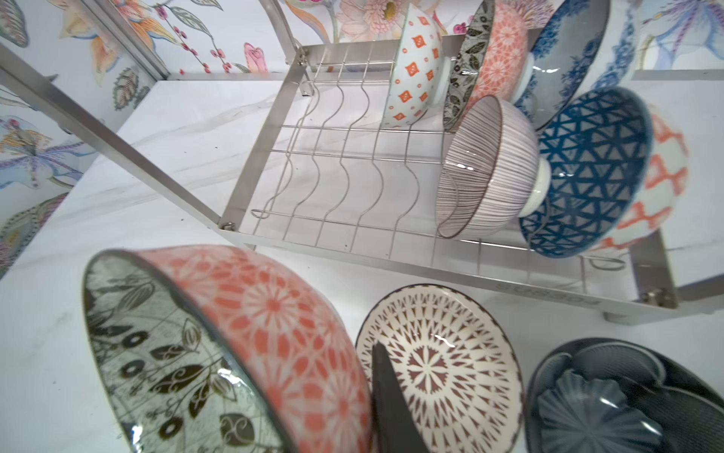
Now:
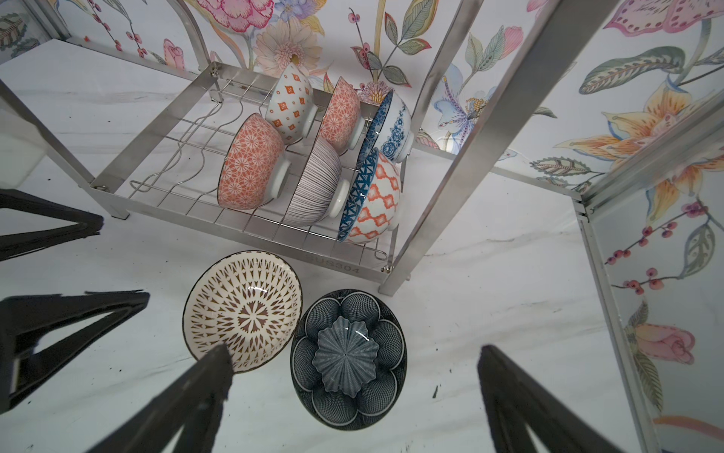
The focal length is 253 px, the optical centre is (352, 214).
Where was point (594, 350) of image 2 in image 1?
out of view
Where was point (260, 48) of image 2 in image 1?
[345, 12]
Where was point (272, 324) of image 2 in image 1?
[457, 381]
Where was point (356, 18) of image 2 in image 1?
out of view
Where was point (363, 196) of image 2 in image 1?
[627, 181]
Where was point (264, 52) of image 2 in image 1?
[351, 15]
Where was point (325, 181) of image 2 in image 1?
[527, 165]
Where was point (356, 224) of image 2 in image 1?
[612, 233]
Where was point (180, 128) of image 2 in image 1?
[284, 136]
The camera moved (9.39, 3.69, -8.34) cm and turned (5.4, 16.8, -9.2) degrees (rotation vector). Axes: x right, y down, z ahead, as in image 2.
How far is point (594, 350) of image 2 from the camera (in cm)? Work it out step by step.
Same point in image 1: out of view, so can't triangulate
Estimated depth ~ 33.7 cm
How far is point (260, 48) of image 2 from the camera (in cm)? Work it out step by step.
Same point in image 1: (345, 12)
Lens distortion: small, but non-square pixels can throw off triangulation
Estimated depth ~ 49.1 cm
